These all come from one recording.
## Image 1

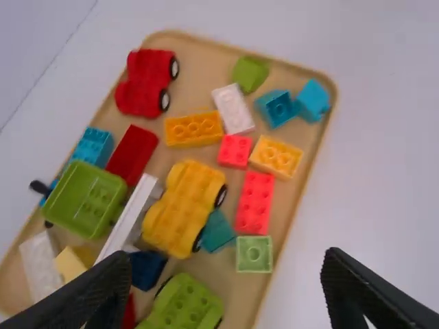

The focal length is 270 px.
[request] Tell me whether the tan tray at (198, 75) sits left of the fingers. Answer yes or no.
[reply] Yes.
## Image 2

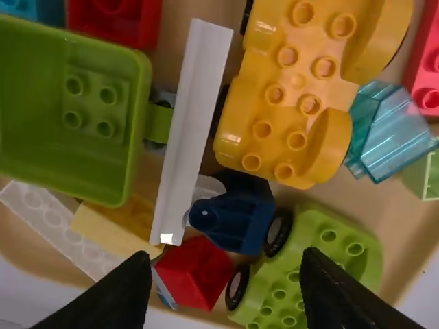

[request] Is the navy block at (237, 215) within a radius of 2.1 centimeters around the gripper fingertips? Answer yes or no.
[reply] No.
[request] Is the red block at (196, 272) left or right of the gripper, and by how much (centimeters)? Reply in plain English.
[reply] Best guess: 1.8 centimeters to the left.
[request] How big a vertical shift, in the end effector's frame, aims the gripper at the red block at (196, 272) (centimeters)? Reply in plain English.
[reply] 5.3 centimeters down relative to the gripper axis.
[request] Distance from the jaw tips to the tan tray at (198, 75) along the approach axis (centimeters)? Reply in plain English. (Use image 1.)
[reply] 29.9 centimeters along the approach axis.
